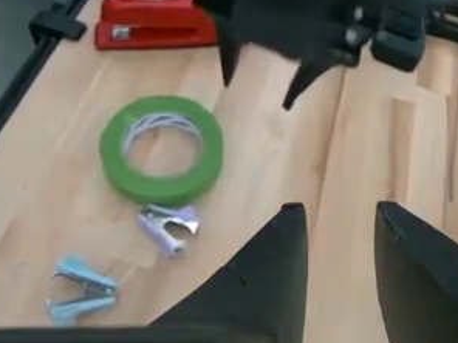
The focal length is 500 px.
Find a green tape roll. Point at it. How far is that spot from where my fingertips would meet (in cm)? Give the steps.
Where the fingertips would meet: at (346, 223), depth ~ 10.9 cm
Green tape roll: at (172, 190), depth ~ 48.2 cm
Forward = object depth - fingertip depth = 48.2 - 10.9 = 37.3 cm
Right of the fingertips ~ -13.0 cm
Down from the fingertips ~ 3.2 cm
Straight-line distance = sqrt(forward**2 + right**2 + down**2) = sqrt(37.3**2 + (-13.0)**2 + 3.2**2) = 39.6 cm
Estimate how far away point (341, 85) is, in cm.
62.4
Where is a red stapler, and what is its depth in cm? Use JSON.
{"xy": [152, 20], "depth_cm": 57.7}
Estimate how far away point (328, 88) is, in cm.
61.7
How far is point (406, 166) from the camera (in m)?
0.575
